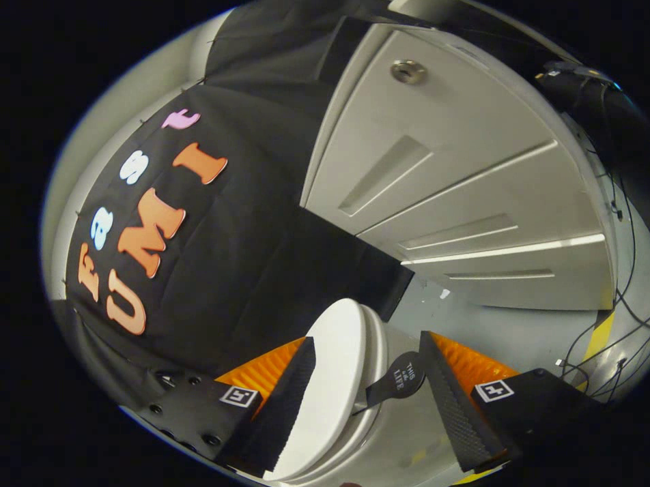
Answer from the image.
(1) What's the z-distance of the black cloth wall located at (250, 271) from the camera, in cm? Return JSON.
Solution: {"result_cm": 95.2}
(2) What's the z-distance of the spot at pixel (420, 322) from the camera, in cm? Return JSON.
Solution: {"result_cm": 65.5}
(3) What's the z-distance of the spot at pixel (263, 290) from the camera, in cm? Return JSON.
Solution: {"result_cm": 96.2}
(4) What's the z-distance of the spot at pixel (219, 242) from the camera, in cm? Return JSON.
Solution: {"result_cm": 92.4}
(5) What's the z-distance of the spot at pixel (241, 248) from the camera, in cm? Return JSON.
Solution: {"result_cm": 94.6}
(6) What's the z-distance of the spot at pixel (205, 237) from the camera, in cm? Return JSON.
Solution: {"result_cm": 90.9}
